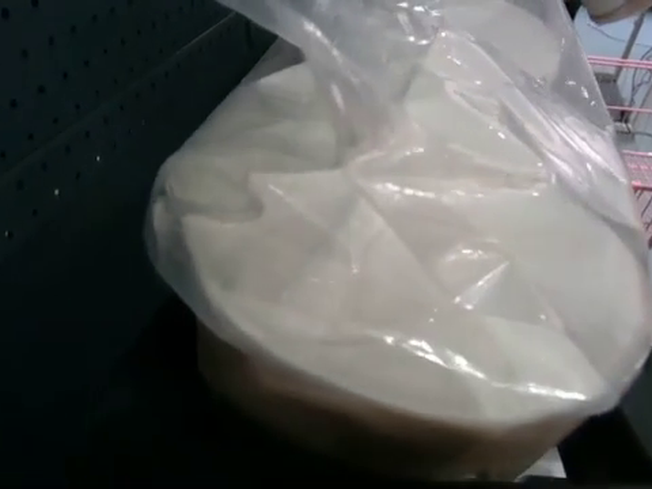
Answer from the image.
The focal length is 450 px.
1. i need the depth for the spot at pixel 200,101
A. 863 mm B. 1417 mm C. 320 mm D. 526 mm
D.
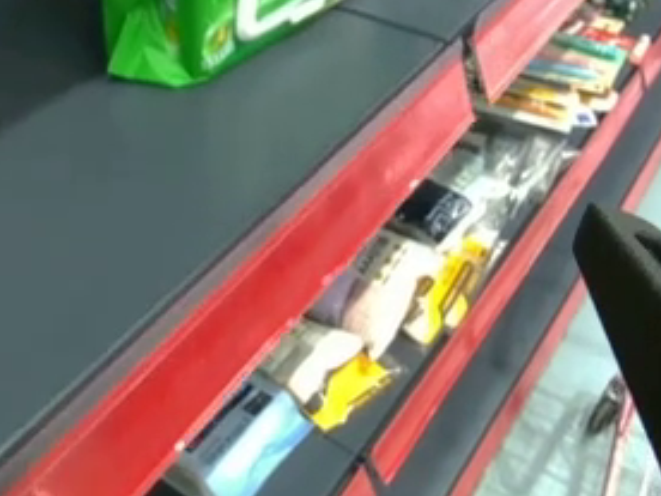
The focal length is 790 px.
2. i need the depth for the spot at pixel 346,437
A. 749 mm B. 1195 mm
A.
